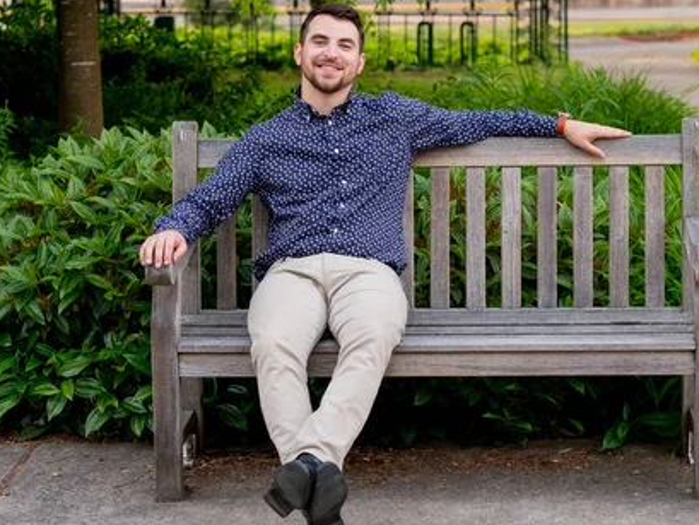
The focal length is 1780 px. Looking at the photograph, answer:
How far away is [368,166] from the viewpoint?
505 cm

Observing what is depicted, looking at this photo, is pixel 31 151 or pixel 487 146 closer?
pixel 487 146

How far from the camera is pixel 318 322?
4817mm

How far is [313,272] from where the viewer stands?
16.2 feet

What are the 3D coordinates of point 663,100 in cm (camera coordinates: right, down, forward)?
(157, -81, 883)

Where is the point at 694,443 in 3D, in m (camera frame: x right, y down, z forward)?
(0.93, 0.49, 4.78)

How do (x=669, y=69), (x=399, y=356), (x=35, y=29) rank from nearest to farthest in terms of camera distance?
(x=399, y=356) < (x=35, y=29) < (x=669, y=69)

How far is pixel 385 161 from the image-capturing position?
507 centimetres

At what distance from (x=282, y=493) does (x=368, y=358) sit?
48 centimetres

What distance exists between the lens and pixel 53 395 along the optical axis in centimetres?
538

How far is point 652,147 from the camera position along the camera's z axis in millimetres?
5157

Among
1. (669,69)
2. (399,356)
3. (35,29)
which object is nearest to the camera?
(399,356)

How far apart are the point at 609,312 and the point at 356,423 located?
3.32ft

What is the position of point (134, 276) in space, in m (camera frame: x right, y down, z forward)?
(-0.64, 0.04, 5.37)

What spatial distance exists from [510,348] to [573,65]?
598 centimetres

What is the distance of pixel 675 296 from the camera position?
18.2ft

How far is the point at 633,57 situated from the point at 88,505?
16413 mm

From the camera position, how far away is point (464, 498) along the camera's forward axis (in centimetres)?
489

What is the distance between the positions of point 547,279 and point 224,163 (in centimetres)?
101

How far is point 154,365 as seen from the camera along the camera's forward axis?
4.78 meters

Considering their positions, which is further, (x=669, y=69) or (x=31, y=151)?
(x=669, y=69)

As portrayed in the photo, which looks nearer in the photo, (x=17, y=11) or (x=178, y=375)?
(x=178, y=375)

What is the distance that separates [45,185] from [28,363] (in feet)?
1.95
